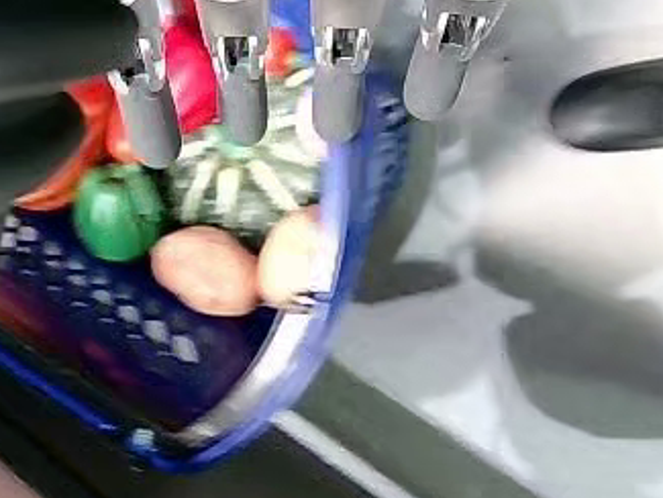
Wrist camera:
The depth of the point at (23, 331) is 18.1 inches.
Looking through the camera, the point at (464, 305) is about 28.2 inches away.
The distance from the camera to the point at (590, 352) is 26.7 inches.
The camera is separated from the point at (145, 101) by 6.2 inches.
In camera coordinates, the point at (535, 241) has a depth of 26.6 inches.
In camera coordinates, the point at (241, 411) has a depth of 15.0 inches.
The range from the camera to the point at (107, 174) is 21.2 inches.
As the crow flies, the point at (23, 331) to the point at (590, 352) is 21.2 inches.
